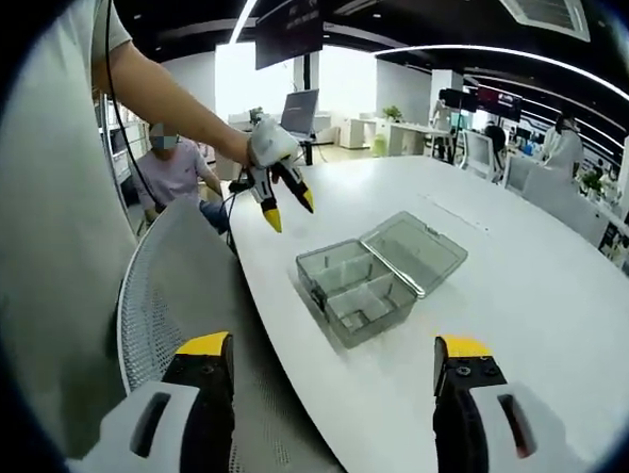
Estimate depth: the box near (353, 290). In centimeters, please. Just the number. 28.4
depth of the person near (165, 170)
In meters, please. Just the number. 0.963
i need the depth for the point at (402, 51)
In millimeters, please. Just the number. 3508
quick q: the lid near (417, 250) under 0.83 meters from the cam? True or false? true
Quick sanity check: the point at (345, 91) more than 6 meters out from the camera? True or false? false
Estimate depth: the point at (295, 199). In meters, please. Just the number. 0.661
